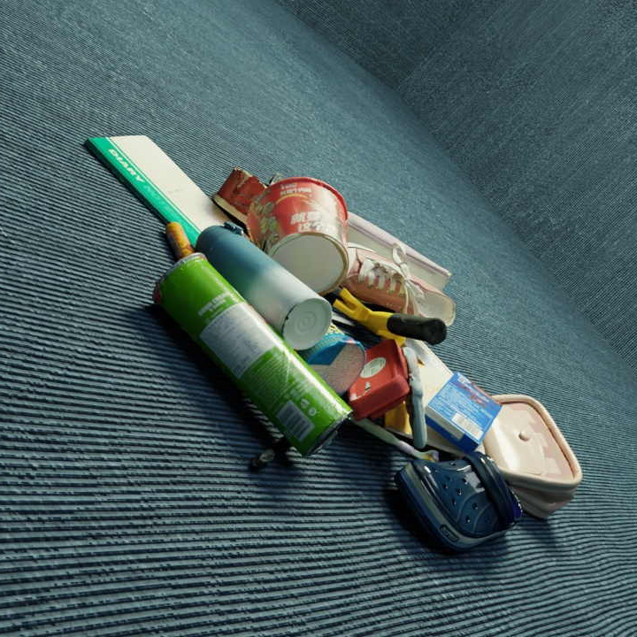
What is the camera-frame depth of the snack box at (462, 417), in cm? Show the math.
Edge pixels: (431, 399), (482, 440)
Actual size parallel to the image plane ~ 9.0 cm
Size in the image = sqrt((482 - 431)**2 + (440 - 399)**2) = 65 px
Focal length ~ 810 px
Distance from the camera = focal length * actual size / size in the image = 810 * 9.0 / 65 = 112.2 cm
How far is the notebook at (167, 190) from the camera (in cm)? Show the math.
Edge pixels: (90, 138), (195, 243)
Actual size parallel to the image plane ~ 19.7 cm
Size in the image = sqrt((195 - 90)**2 + (243 - 138)**2) = 148 px
Distance from the camera = focal length * actual size / size in the image = 810 * 19.7 / 148 = 107.8 cm
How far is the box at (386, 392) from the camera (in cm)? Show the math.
Edge pixels: (414, 352), (414, 447)
Actual size parallel to the image plane ~ 11.8 cm
Size in the image = 447 - 352 = 95 px
Distance from the camera = focal length * actual size / size in the image = 810 * 11.8 / 95 = 100.6 cm
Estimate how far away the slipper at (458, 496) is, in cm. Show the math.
Edge pixels: (418, 459), (474, 547)
Actual size parallel to the image plane ~ 12.7 cm
Size in the image = sqrt((474 - 418)**2 + (547 - 459)**2) = 104 px
Distance from the camera = focal length * actual size / size in the image = 810 * 12.7 / 104 = 98.9 cm
